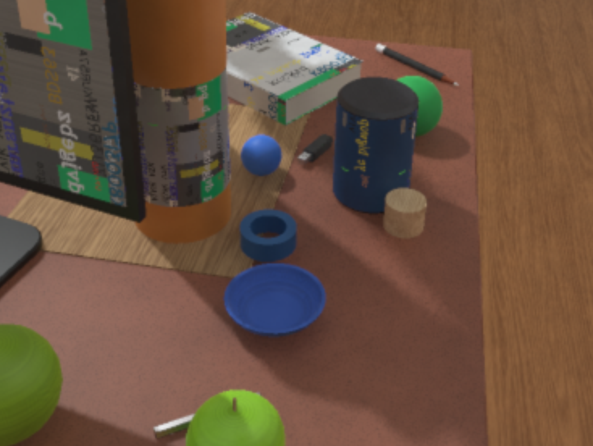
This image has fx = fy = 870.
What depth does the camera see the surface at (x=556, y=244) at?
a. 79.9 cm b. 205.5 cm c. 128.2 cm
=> b
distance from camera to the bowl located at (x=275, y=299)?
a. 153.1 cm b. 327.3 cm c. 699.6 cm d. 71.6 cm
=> d
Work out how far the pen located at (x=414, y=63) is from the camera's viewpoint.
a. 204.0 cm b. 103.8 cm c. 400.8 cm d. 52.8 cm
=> b
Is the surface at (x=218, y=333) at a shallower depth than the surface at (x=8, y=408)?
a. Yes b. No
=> b
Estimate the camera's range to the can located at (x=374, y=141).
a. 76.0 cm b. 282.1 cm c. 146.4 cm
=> a
